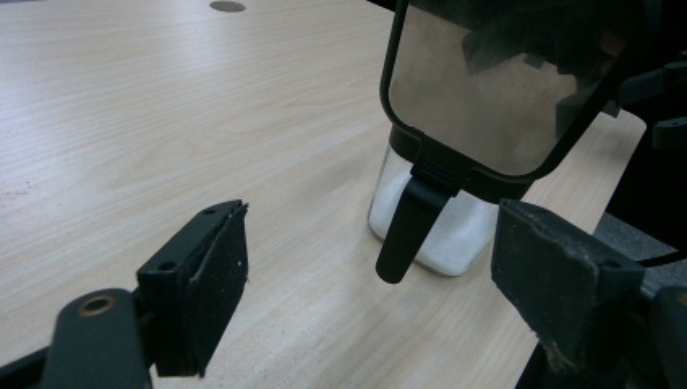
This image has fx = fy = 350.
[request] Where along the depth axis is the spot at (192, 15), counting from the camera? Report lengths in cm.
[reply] 45.6 centimeters.
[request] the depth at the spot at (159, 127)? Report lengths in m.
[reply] 0.276 meters.
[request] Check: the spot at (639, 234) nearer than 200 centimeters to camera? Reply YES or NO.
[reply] YES.
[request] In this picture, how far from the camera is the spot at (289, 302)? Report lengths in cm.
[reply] 18.7 centimeters.
